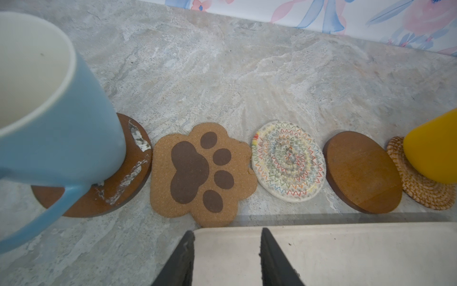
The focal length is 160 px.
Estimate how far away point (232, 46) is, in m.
0.294
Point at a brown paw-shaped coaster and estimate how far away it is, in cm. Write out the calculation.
Position in the image: (203, 177)
Opposite edges: (151, 172), (256, 177)
Size in the image = sqrt((256 - 151)^2 + (177 - 172)^2) = 105 px
Physical size: about 12.0 cm
Depth = focal length * physical size / size in the image = 160 * 12.0 / 105 = 18.3 cm
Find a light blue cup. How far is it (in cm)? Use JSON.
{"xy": [62, 141], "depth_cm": 8.8}
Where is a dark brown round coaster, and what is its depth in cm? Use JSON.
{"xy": [364, 180], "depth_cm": 21.1}
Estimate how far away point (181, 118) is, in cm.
21.7
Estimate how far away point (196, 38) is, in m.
0.287
